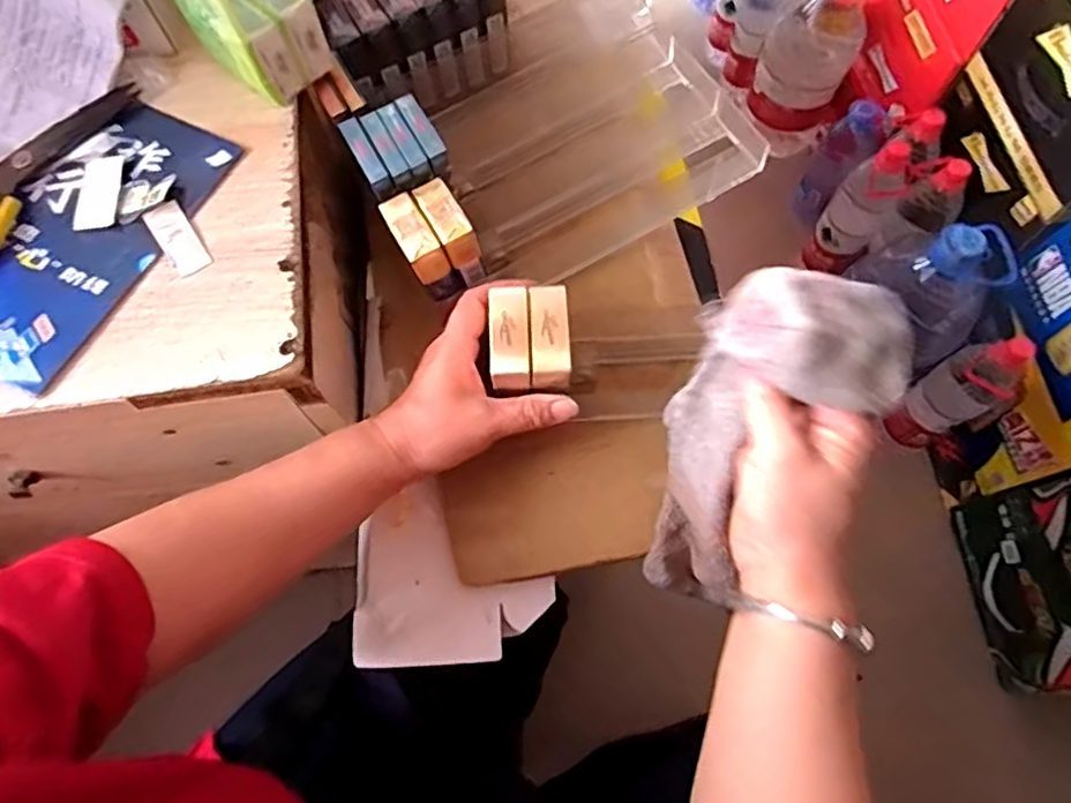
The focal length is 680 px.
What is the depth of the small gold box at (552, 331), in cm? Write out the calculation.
Edges: (548, 285), (551, 390)
Actual size ≈ 6.5 cm
Size in pixels = √((551 − 548)² + (390 − 285)²) = 105 px
Distance from the camera = focal length × actual size / size in pixels = 680 × 6.5 / 105 = 42.1 cm
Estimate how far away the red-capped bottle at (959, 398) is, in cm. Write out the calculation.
Edges: (883, 426), (1035, 354)
Actual size ≈ 24.0 cm
Size in pixels = √((1035 − 883)² + (426 − 354)²) = 168 px
Distance from the camera = focal length × actual size / size in pixels = 680 × 24.0 / 168 = 97.1 cm
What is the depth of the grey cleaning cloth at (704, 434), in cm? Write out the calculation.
Edges: (842, 277), (693, 595)
Actual size ≈ 20.7 cm
Size in pixels = √((842 − 693)² + (595 − 277)²) = 351 px
Distance from the camera = focal length × actual size / size in pixels = 680 × 20.7 / 351 = 40.1 cm
